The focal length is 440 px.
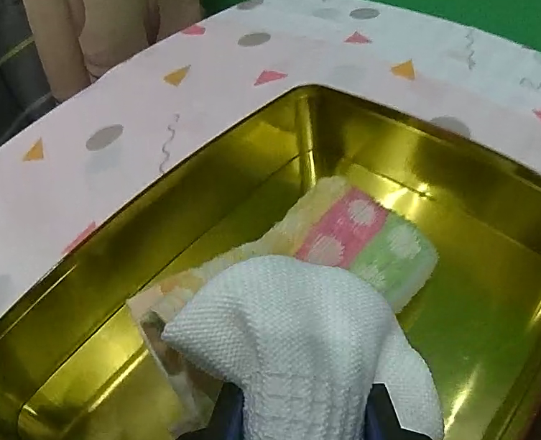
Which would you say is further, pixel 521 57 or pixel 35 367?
pixel 521 57

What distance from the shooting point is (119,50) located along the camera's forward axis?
0.483 metres

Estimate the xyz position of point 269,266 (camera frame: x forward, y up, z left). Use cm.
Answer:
(11.6, -1.2, 0.0)

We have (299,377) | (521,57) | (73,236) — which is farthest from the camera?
(521,57)

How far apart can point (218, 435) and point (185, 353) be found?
0.029 m

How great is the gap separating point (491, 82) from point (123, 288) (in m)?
0.307

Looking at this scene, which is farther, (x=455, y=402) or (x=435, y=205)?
(x=435, y=205)

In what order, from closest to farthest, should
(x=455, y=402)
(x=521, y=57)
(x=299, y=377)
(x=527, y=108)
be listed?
(x=299, y=377)
(x=455, y=402)
(x=527, y=108)
(x=521, y=57)

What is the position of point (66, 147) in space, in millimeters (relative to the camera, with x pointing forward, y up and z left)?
(330, 63, 165)

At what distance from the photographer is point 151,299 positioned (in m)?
0.167

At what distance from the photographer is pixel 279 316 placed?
0.107 m

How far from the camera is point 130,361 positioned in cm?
18.9

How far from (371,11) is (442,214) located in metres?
0.309

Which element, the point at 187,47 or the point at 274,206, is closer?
the point at 274,206

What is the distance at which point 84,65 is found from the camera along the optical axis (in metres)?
0.491

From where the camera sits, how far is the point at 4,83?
2.071 ft

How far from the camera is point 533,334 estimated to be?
16.6 centimetres

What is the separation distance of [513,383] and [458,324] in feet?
0.119

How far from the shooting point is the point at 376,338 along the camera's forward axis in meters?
0.112

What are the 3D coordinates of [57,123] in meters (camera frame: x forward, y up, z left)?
(0.363, 0.093, 0.193)

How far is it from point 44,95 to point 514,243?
0.763 m

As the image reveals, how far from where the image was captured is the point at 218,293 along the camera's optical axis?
11.0cm

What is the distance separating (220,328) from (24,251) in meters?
0.207
